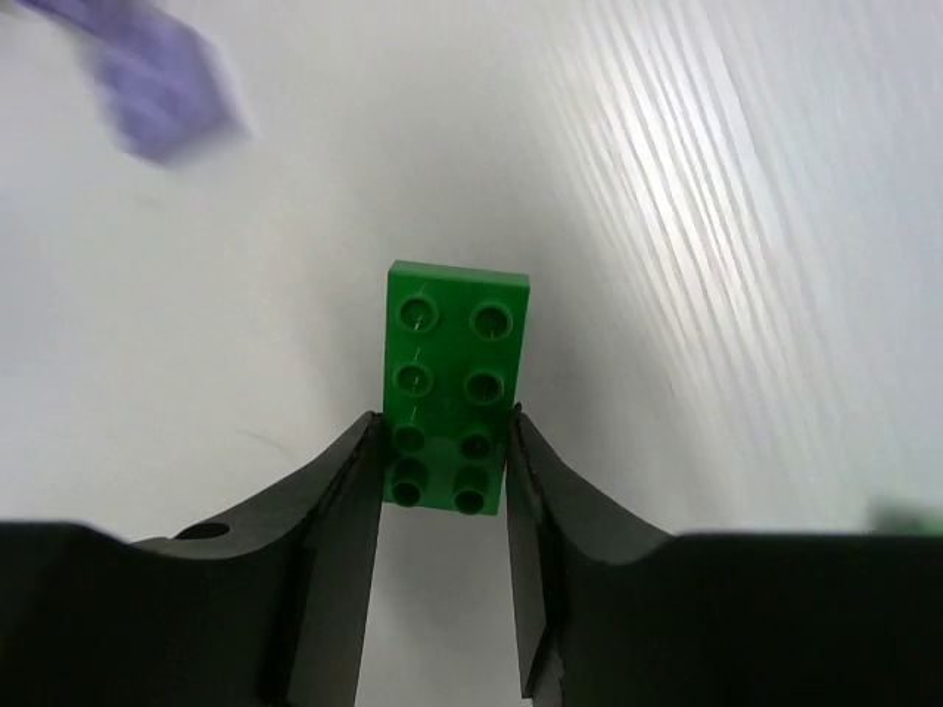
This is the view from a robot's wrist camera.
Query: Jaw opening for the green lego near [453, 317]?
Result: Approx. 31 millimeters
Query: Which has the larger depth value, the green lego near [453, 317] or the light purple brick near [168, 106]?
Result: The light purple brick
